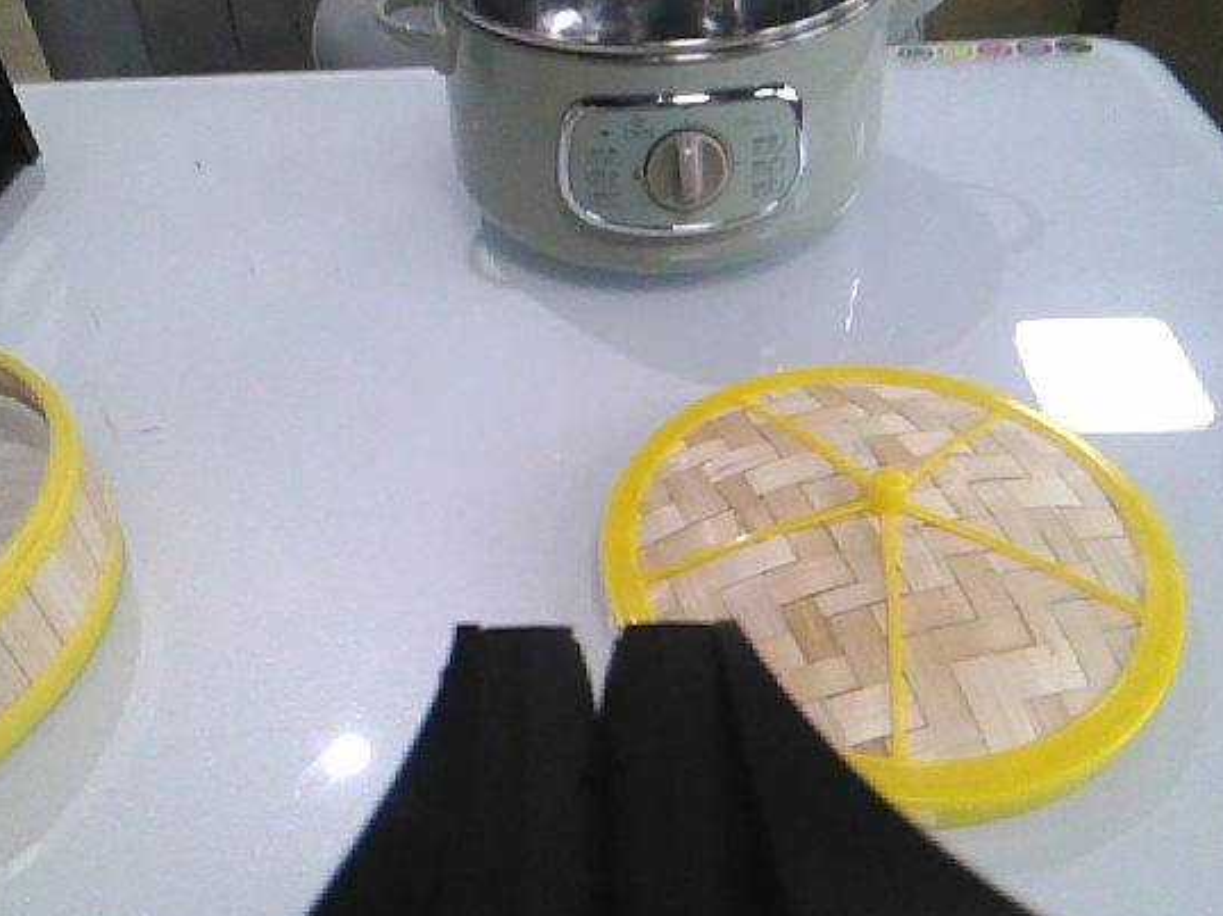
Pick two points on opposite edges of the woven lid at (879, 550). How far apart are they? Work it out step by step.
Actual size ≈ 21.5 cm
Opposite edges: (675, 416), (1140, 722)
Size in the image = √((1140 − 675)² + (722 − 416)²) = 557 px
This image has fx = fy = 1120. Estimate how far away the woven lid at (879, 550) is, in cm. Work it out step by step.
Distance = focal length × actual size ÷ size in the image = 1120 × 21.5 ÷ 557 = 43.2 cm
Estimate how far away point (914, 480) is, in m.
0.441
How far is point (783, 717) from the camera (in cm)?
9.6
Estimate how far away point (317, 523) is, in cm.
49.3
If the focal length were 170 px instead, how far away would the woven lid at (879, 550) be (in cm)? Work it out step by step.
Distance = focal length × actual size ÷ size in the image = 170 × 21.5 ÷ 557 = 6.6 cm
